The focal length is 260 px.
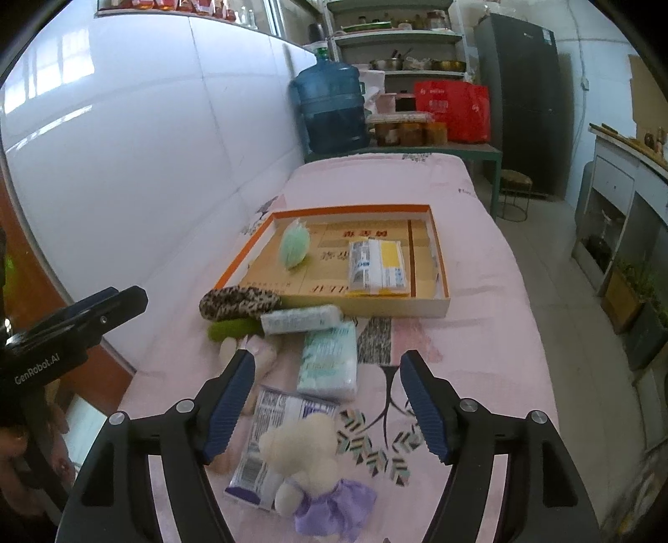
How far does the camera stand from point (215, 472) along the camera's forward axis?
0.568 feet

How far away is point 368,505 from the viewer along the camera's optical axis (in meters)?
0.14

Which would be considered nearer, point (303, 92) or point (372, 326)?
point (372, 326)

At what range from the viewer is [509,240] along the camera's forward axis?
3.827 feet

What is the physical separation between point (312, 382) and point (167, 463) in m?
0.18

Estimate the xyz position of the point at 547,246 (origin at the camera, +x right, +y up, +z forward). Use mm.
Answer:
(1244, 225, 1070)

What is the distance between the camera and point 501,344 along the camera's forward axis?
0.23 meters

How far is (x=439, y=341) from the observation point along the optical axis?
24.9cm

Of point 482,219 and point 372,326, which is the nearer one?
point 372,326

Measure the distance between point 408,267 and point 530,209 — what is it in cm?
176.3

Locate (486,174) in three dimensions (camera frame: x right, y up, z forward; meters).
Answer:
(1.356, 0.960, 1.784)

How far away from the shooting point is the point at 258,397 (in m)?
0.22

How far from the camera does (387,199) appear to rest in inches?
20.41

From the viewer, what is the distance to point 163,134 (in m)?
0.33

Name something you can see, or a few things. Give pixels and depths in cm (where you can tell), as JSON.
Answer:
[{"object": "yellow-white packet", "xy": [378, 270], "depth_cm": 31.5}, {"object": "mint green puff", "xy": [294, 249], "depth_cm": 35.9}, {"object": "leopard-print band", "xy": [238, 301]}, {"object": "orange-rimmed cardboard tray", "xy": [439, 307], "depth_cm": 25.4}, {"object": "wipes packet", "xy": [252, 469], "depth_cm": 16.8}]

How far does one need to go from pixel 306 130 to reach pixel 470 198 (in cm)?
78.4

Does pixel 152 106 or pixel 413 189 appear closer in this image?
pixel 152 106

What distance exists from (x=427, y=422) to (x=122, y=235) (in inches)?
16.35
